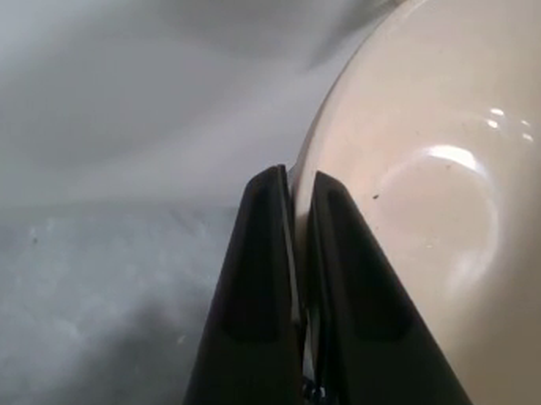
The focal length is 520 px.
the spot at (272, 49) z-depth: 28.6 cm
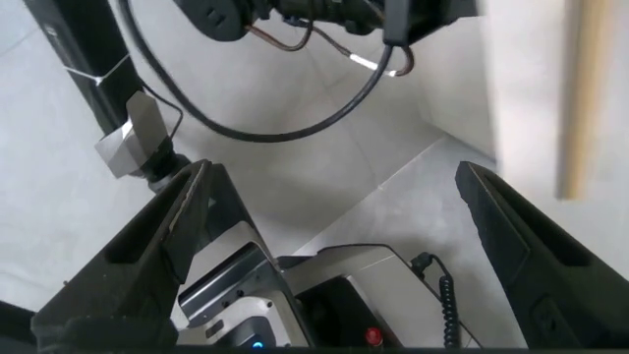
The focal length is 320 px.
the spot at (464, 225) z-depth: 77.8 cm
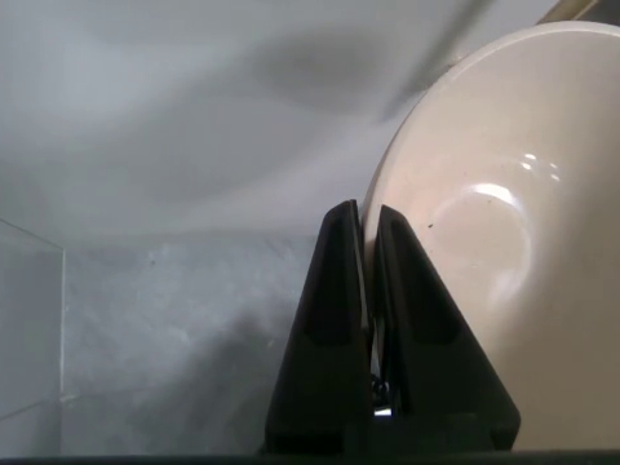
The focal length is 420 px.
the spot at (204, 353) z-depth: 72.9 cm
